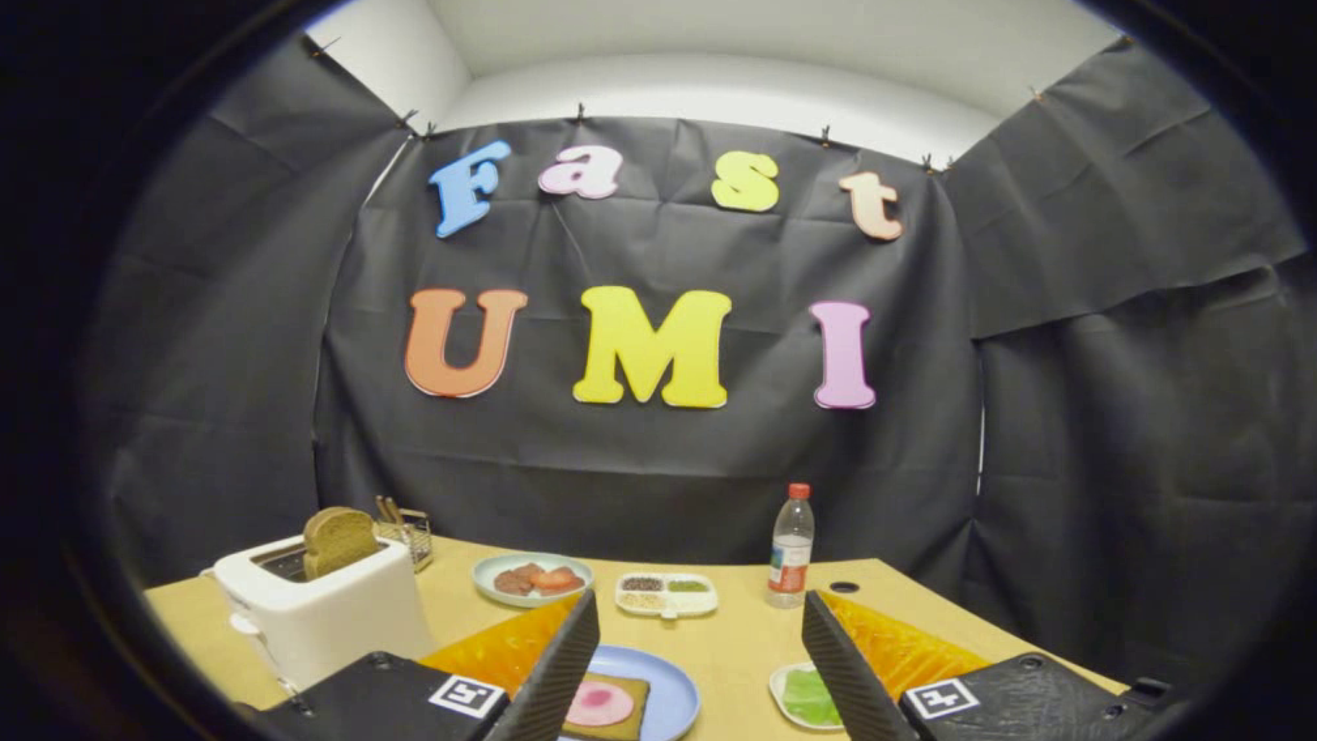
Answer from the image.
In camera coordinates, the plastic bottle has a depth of 600 millimetres.
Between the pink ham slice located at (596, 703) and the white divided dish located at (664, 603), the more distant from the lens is the white divided dish.
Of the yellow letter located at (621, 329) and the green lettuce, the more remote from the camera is the yellow letter.
